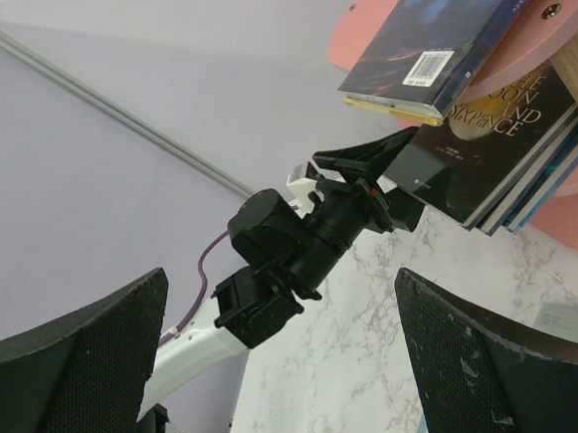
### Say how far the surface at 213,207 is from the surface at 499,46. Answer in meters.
0.954

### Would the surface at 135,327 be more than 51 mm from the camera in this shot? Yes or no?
Yes.

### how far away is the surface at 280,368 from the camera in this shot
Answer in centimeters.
88.5

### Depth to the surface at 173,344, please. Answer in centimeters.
42.9

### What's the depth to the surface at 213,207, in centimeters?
116.7

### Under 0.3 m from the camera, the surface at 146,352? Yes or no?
Yes.

